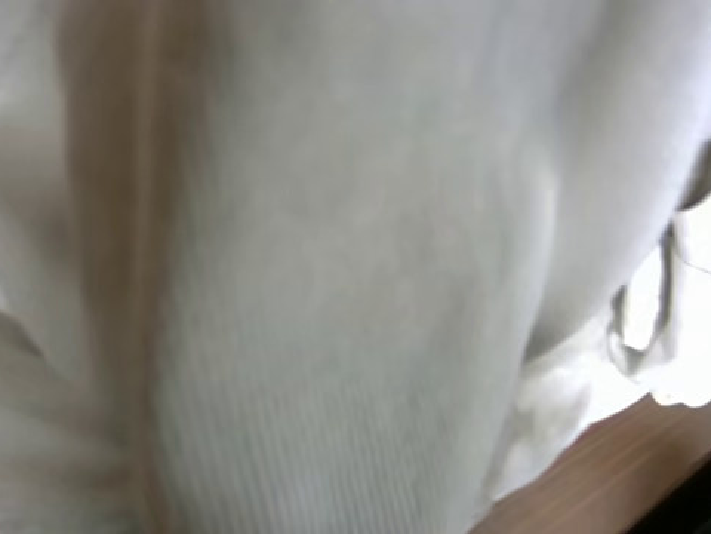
Q: distance camera the point at (612, 203)
I need it in cm. No need to be exact. Answer in JSON.
A: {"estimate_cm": 14}
Q: I want to know how far the point at (160, 324) is from the camera. I need it in cm. No need to be exact. Answer in JSON.
A: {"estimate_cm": 9}
Q: Can you estimate how far the point at (273, 132) is from the point at (265, 390)? I need it in cm. No need to be exact. Answer in JSON.
A: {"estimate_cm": 5}
Q: Which object lies further away from the lens, the point at (255, 318) or the point at (557, 478)? Answer in JSON.
A: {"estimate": "point at (557, 478)"}
Q: Tell me the distance between the camera and the point at (273, 132). I need it in cm. No need to be exact. Answer in JSON.
A: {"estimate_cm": 9}
Q: How far is the point at (214, 349) from me, looking through this camera? I need it in cm. No need to be exact. Answer in JSON.
A: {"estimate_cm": 9}
